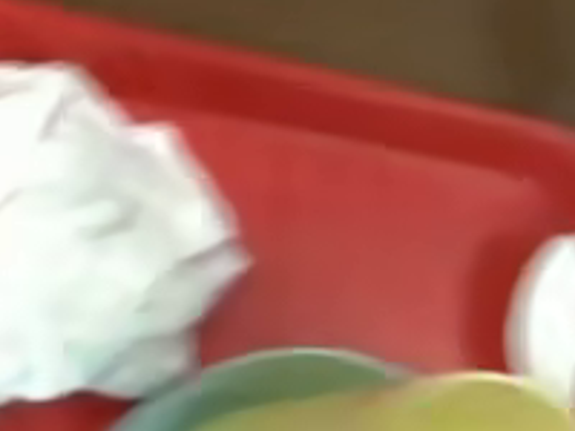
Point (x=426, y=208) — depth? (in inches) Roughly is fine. 11 inches.
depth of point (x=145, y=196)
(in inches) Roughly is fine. 8 inches.
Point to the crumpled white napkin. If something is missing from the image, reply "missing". (x=21, y=231)
